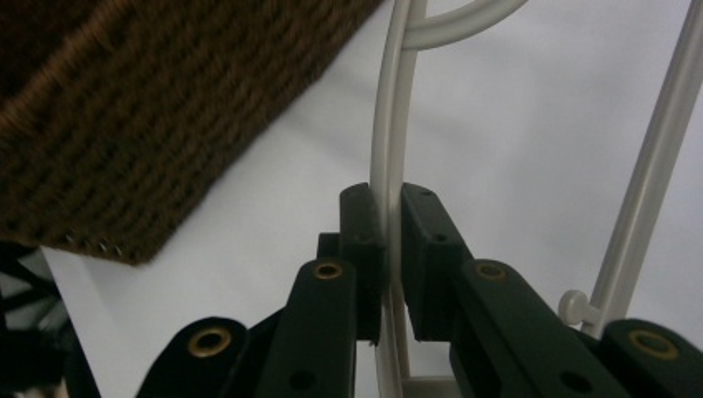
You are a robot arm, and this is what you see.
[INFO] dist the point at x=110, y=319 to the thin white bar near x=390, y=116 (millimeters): 273
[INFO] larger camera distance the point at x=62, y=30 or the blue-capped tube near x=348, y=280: no blue-capped tube in view
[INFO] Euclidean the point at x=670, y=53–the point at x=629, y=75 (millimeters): 20
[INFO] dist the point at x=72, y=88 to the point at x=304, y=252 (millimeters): 143
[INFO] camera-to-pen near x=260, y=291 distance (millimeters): not visible
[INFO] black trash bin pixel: no black trash bin in view
